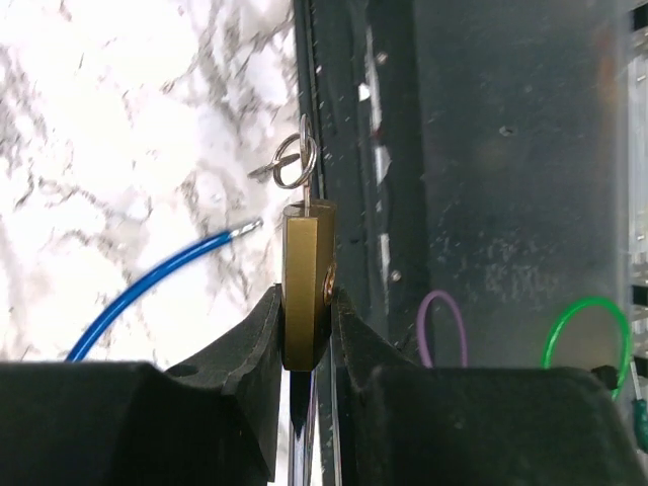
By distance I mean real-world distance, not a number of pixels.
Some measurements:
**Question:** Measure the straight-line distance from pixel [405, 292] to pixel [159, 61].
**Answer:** 342 mm

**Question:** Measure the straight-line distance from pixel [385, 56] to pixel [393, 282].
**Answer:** 252 mm

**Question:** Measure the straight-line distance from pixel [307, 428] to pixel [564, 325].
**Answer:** 564 mm

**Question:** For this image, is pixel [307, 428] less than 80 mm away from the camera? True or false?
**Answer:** false

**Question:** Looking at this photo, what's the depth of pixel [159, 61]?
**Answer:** 351 mm

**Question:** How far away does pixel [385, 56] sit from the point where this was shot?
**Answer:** 434 mm

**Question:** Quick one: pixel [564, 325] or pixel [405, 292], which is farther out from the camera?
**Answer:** pixel [564, 325]

